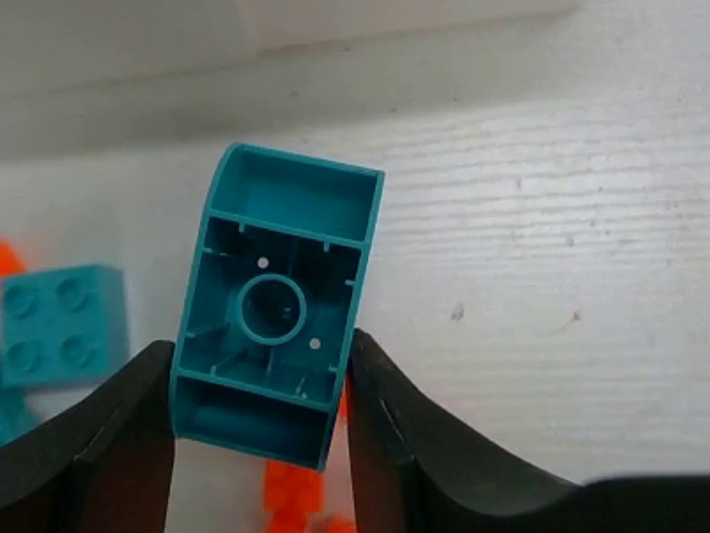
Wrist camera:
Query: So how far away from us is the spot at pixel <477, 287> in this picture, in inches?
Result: 8.1 inches
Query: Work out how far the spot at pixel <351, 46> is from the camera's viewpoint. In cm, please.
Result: 21.5 centimetres
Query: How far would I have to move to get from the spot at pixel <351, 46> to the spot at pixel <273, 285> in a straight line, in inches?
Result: 4.4 inches
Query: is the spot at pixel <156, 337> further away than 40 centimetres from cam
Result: no
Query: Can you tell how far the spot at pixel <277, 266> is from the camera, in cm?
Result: 13.3 centimetres
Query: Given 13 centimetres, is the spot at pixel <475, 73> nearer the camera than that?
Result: no
